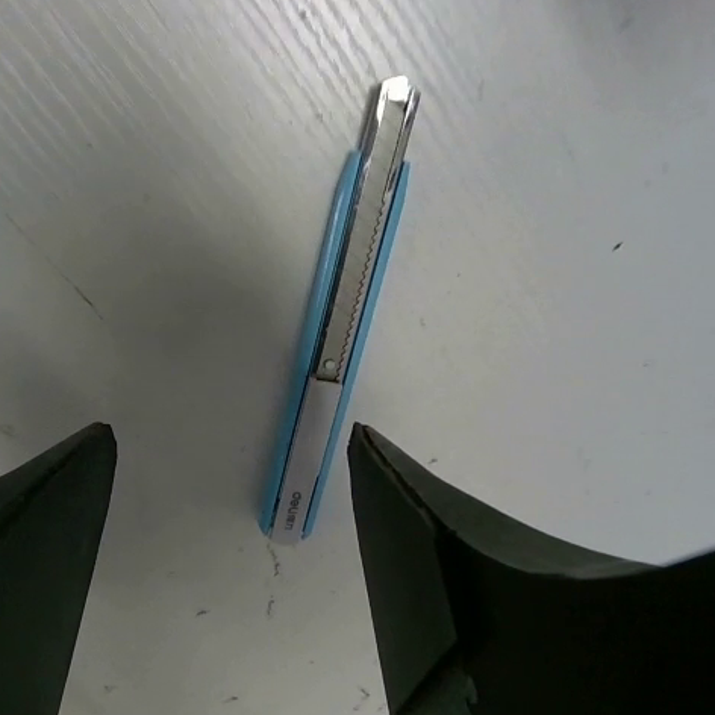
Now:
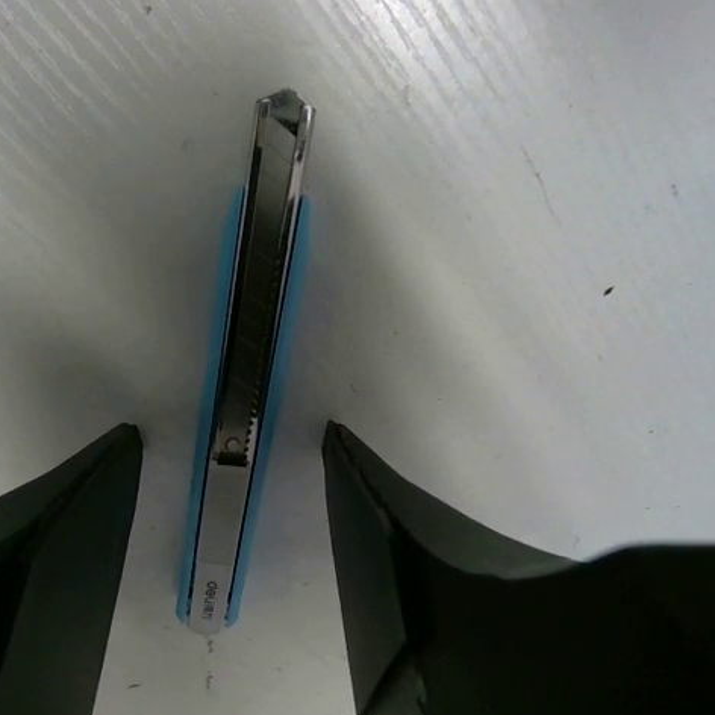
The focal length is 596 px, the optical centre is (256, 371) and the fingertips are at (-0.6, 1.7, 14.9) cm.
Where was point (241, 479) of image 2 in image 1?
[334, 394]
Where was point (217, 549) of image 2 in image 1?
[304, 461]
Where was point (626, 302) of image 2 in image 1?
[631, 256]
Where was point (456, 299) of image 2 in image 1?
[505, 250]
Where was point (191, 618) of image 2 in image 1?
[274, 529]
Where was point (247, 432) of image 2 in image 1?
[342, 354]
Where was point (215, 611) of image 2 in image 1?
[296, 521]
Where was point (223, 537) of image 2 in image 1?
[311, 449]
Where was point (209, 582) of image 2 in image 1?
[295, 492]
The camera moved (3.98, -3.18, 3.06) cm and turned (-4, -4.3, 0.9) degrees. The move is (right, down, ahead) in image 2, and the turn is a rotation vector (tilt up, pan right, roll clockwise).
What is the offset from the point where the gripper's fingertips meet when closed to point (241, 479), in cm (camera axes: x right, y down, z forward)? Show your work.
Same point in image 1: (334, 394)
Lens distortion: small
Without the rotation = (334, 394) rotated by (4, 4.3, -0.9) degrees = (380, 351)
Shift in x = 380 - 241 = 139 px
Pixels from centre = 380 - 256 = 124 px
Depth = (focal length * move right - pixels from centre * move ahead) / shift = (596 * 3.98 - 124 * 3.06) / 139 = (2372.08 - 379.44) / 139 = 1992.64 / 139 = 14.3 cm
Right of the camera = (x - centre x) * depth / focal length = (241 - 256) * 14.3 / 596 = -0.4 cm
Down from the camera = (y - centre y) * depth / focal length = (479 - 371) * 14.3 / 596 = 2.6 cm
From the fingertips = (right, down, depth) - fingertips = (-0.4, 2.6, 14.3) - (-0.6, 1.7, 14.9) = (0.2, 0.9, -0.6) cm
Between the fingers? yes
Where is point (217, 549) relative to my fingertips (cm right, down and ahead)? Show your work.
Same point in image 1: (304, 461)
Lens distortion: small
Without the rotation = (304, 461) rotated by (4, 4.3, -0.9) degrees = (350, 418)
Shift in x = 350 - 217 = 133 px
Pixels from centre = 350 - 256 = 94 px
Depth = (focal length * move right - pixels from centre * move ahead) / shift = (596 * 3.98 - 94 * 3.06) / 133 = (2372.08 - 287.64) / 133 = 2084.44 / 133 = 15.7 cm
Right of the camera = (x - centre x) * depth / focal length = (217 - 256) * 15.7 / 596 = -1.0 cm
Down from the camera = (y - centre y) * depth / focal length = (549 - 371) * 15.7 / 596 = 4.7 cm
From the fingertips = (right, down, depth) - fingertips = (-1.0, 4.7, 15.7) - (-0.6, 1.7, 14.9) = (-0.4, 3.0, 0.8) cm
Between the fingers? no
